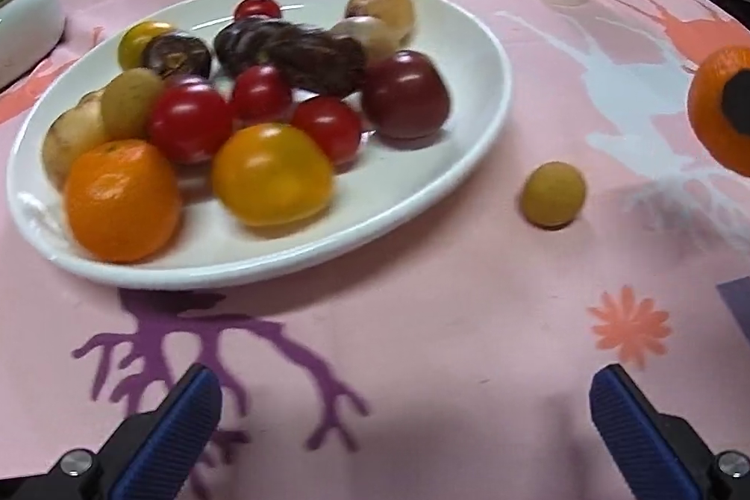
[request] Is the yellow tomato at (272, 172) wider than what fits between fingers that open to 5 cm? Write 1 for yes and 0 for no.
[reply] 0
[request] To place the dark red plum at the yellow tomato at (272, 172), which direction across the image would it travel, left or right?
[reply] Left
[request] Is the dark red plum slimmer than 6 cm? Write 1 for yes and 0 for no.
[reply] 1
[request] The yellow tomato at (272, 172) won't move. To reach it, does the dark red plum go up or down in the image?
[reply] Down
